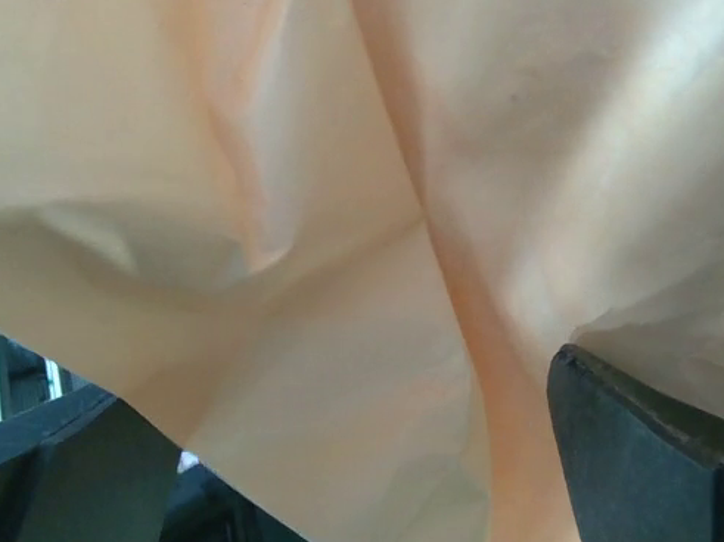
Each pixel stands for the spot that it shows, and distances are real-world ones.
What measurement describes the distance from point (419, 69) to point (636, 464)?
0.252 ft

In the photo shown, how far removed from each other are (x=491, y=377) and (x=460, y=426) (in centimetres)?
1.3

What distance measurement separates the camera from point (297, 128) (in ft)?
0.389

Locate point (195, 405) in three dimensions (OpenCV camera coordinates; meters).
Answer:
(-0.033, 0.027, 0.128)

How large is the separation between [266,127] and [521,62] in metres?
0.047

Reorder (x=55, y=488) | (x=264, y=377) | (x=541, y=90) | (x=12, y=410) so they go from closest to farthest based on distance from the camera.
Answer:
(x=55, y=488) < (x=541, y=90) < (x=264, y=377) < (x=12, y=410)

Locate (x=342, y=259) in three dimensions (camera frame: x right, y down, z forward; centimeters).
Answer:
(-0.4, -0.2, 13.1)

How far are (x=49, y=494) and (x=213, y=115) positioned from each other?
6.8 cm

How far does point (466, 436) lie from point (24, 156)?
0.106 metres

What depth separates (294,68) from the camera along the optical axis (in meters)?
0.115

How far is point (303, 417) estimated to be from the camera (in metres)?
0.135

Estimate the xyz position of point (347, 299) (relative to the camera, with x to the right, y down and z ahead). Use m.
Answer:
(-0.003, 0.006, 0.133)

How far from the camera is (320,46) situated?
11.5cm

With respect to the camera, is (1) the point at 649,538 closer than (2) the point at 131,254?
Yes

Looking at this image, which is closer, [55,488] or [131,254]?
[55,488]

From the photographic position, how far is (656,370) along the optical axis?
0.388ft

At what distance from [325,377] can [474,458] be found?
43mm

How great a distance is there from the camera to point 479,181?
12.5cm

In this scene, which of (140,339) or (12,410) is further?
(12,410)

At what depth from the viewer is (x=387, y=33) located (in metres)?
0.116

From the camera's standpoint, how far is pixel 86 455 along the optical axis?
9.5 cm

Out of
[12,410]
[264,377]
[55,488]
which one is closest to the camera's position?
[55,488]

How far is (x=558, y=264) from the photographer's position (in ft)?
0.407
